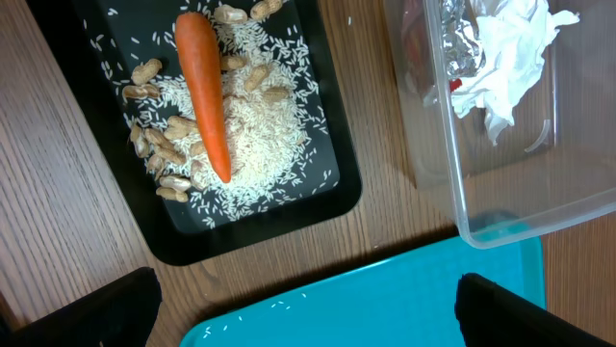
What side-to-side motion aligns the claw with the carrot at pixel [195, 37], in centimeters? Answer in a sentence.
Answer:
Laterally, the carrot at pixel [195, 37] lies away from the gripper tips by 8.3 centimeters to the left.
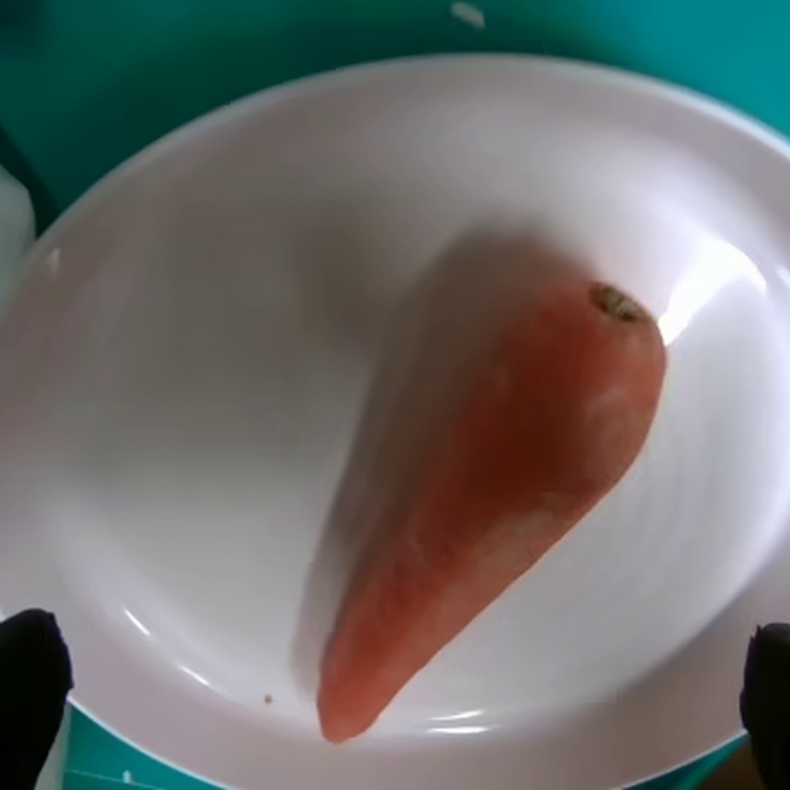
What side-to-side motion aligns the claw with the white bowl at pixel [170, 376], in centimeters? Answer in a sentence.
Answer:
Laterally, the white bowl at pixel [170, 376] lies away from the gripper tips by 4.5 centimeters to the left.
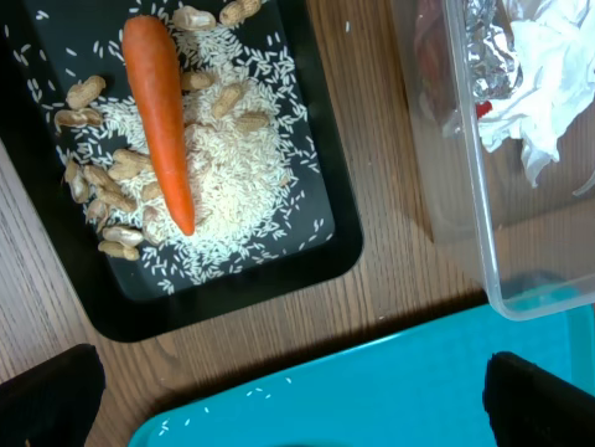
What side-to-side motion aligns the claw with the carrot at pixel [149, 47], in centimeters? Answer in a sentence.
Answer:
Laterally, the carrot at pixel [149, 47] lies away from the gripper tips by 8.3 centimeters to the left.
